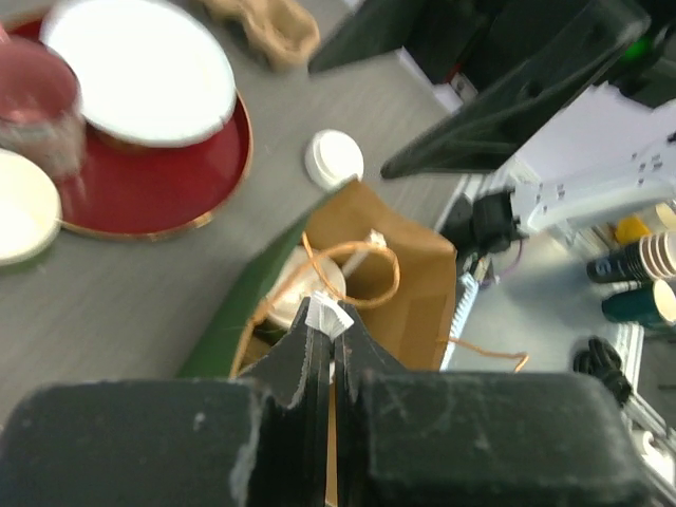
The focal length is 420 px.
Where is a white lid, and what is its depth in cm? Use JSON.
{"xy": [29, 195], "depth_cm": 32.7}
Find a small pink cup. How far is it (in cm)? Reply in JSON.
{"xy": [40, 116], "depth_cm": 35.6}
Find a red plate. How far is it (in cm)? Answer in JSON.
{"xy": [146, 192], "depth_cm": 49.2}
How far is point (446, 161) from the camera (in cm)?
23.3
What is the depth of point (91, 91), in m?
0.462
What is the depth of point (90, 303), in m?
0.437
